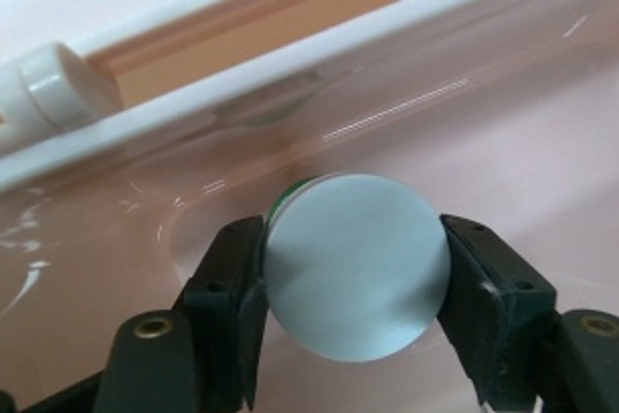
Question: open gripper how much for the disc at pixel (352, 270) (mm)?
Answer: about 36 millimetres

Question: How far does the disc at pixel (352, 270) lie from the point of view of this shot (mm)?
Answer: about 84 millimetres

